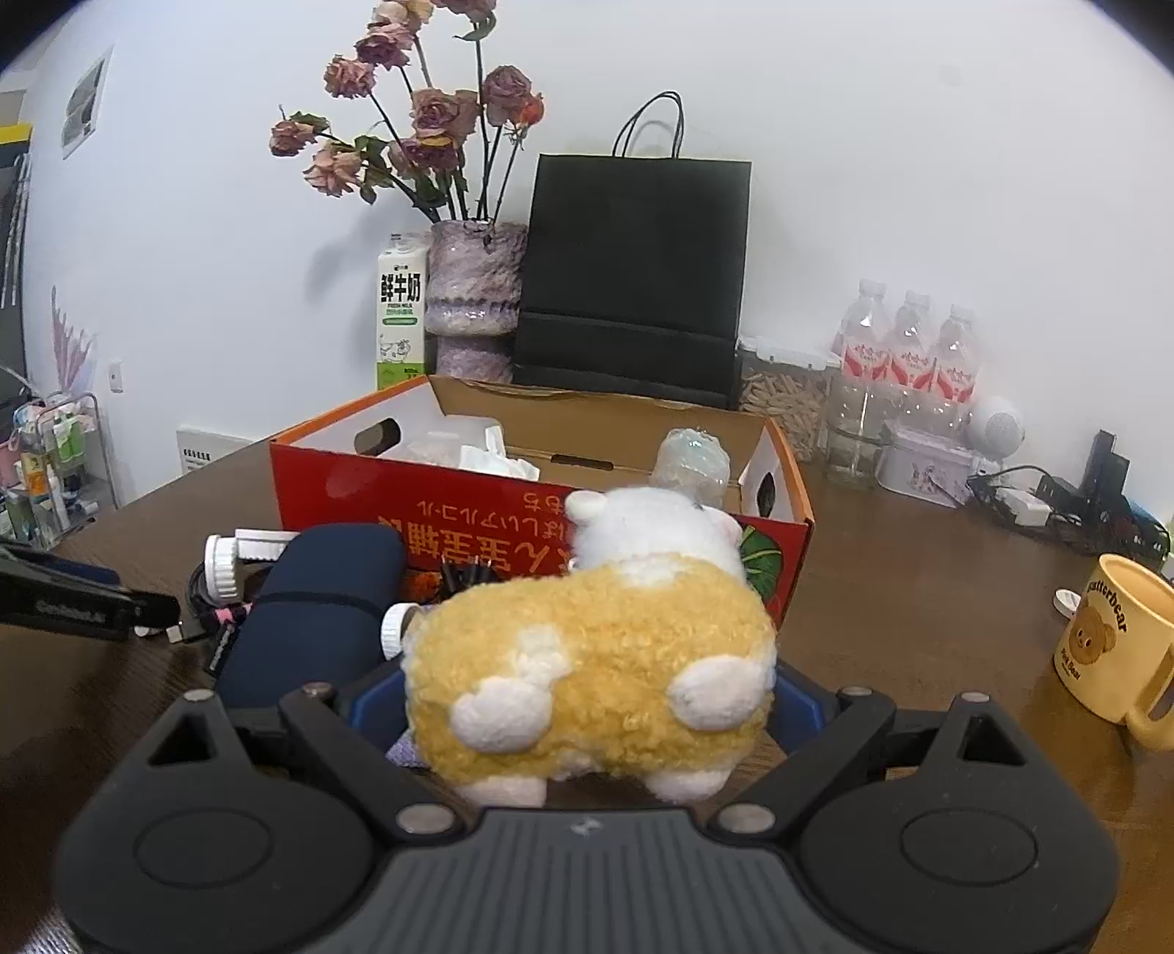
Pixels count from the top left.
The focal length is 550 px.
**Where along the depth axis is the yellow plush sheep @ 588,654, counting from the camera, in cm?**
10.7 cm

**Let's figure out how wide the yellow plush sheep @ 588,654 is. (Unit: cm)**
8.2 cm

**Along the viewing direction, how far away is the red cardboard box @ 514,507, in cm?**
28.5 cm

